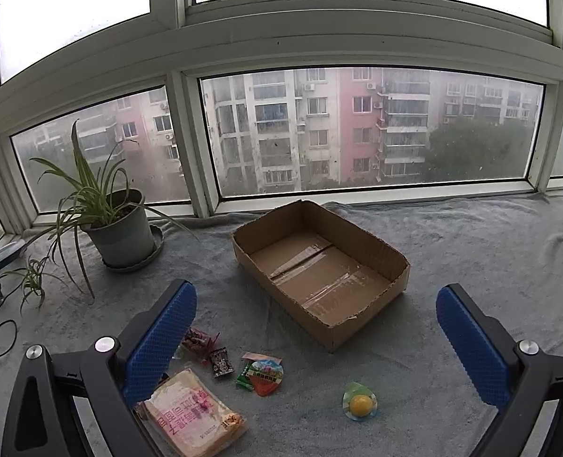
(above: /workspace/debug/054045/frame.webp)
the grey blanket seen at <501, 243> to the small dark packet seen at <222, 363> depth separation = 11.0 centimetres.
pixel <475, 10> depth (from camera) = 36.5 centimetres.
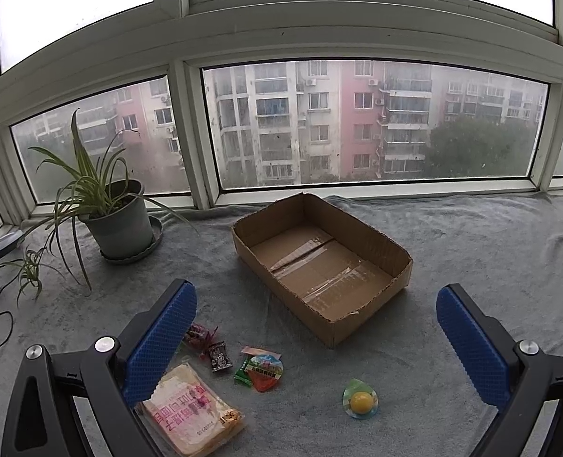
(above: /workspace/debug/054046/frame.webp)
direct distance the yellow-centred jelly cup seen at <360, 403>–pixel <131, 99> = 68.4 centimetres.
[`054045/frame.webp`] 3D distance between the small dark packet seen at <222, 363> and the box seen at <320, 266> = 23.1 centimetres.
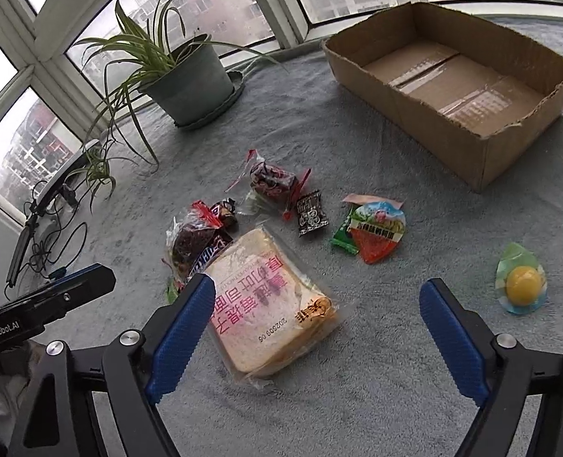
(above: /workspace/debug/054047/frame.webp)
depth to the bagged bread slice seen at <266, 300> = 20.0 centimetres.
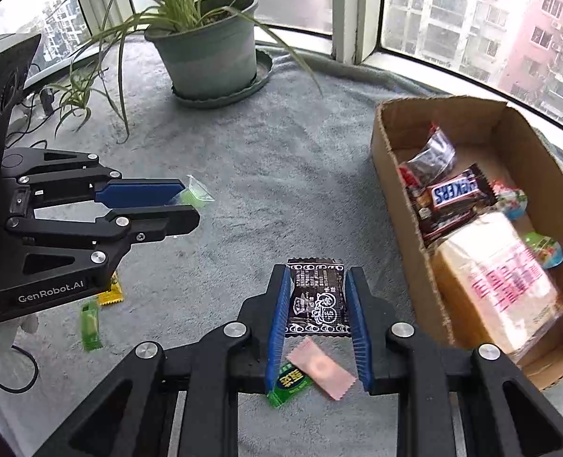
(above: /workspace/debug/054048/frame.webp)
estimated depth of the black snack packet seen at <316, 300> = 12.1 centimetres.
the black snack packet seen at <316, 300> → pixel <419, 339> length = 5.5 centimetres.
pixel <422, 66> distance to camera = 32.7 centimetres.
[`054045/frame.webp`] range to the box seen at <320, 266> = 48.9 centimetres.
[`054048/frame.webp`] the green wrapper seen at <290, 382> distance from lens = 18.5 centimetres.
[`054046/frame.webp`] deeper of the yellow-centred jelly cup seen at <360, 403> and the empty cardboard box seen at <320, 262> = The empty cardboard box.
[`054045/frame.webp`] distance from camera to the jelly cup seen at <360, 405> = 27.7 centimetres.
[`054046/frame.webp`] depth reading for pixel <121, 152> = 61.1 centimetres.
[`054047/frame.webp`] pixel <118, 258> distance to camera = 38.5 centimetres.
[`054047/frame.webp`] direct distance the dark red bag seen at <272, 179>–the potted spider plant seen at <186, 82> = 25.5 centimetres.
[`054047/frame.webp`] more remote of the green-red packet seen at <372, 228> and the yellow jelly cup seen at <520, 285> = The green-red packet.
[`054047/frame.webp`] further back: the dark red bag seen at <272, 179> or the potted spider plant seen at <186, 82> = The potted spider plant.
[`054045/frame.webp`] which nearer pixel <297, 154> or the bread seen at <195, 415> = The bread seen at <195, 415>.
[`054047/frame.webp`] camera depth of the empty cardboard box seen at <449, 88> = 25.4 centimetres.
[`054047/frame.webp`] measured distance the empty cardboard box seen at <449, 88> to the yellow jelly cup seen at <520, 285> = 23.0 centimetres.
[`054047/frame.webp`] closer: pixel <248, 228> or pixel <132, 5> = Pixel <248, 228>.
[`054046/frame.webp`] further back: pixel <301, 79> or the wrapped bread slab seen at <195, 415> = Pixel <301, 79>.
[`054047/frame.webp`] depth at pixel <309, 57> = 42.8 centimetres.
